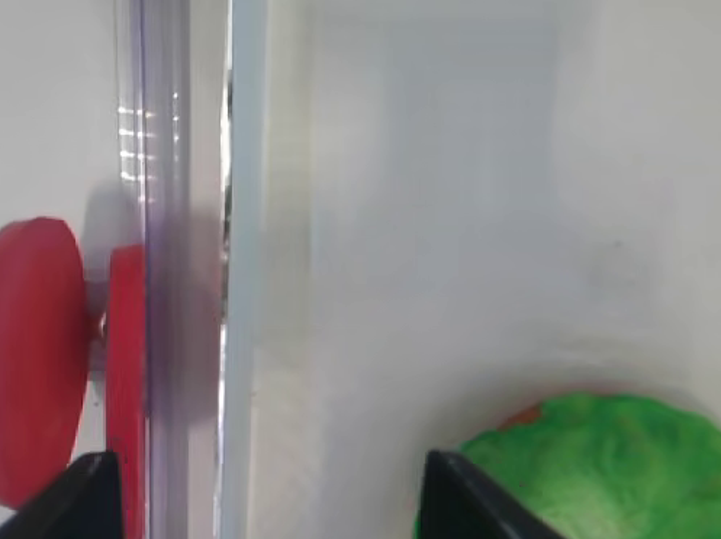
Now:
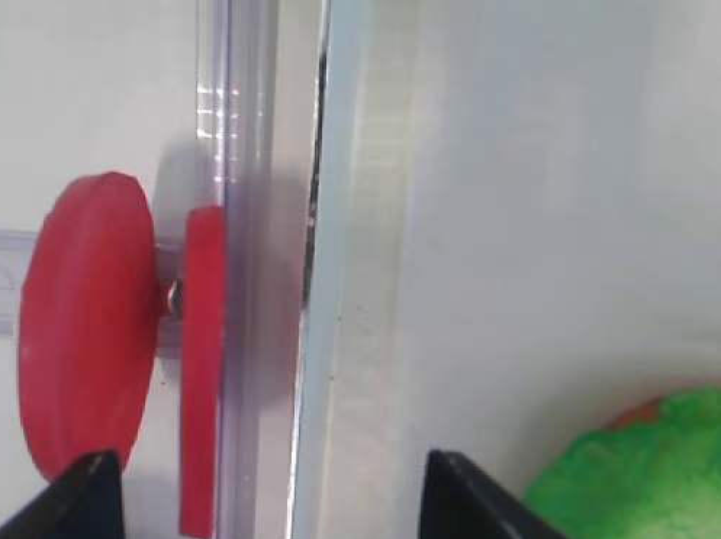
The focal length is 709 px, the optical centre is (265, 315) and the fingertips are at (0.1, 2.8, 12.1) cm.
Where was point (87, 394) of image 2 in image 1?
[22, 417]
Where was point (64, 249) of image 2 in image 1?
out of view
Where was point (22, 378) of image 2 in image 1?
out of view
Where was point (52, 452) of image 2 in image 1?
out of view
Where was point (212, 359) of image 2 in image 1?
[136, 381]
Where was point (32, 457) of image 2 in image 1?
out of view
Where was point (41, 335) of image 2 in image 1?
out of view
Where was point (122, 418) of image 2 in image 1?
[57, 436]
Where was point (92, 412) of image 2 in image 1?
[26, 432]
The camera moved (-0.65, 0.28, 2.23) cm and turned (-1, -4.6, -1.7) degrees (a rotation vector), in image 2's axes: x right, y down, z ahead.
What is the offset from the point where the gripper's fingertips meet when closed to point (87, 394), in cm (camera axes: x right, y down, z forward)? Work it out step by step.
In image 1: (22, 417)
Lens distortion: small
Corrected for the turn = (22, 417) rotated by (1, 4.6, 1.7) degrees = (82, 396)
Shift in x = 82 - 87 = -5 px, too small to triangulate
Depth ~ 15.9 cm
Right of the camera = (x - centre x) * depth / focal length = (87 - 265) * 15.9 / 709 = -4.0 cm
Down from the camera = (y - centre y) * depth / focal length = (394 - 315) * 15.9 / 709 = 1.8 cm
From the fingertips = (right, down, depth) - fingertips = (-4.0, 1.8, 15.9) - (0.1, 2.8, 12.1) = (-4.1, -1.0, 3.8) cm
Would closing now pinch that exact spot? no
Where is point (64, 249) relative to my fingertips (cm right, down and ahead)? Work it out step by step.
In image 1: out of view, so can't triangulate
Depth ~ 14.4 cm
Right of the camera = (x - centre x) * depth / focal length = (64 - 265) * 14.4 / 709 = -4.1 cm
Down from the camera = (y - centre y) * depth / focal length = (249 - 315) * 14.4 / 709 = -1.3 cm
From the fingertips = (right, down, depth) - fingertips = (-4.1, -1.3, 14.4) - (0.1, 2.8, 12.1) = (-4.2, -4.1, 2.3) cm
Would closing now pinch that exact spot? no
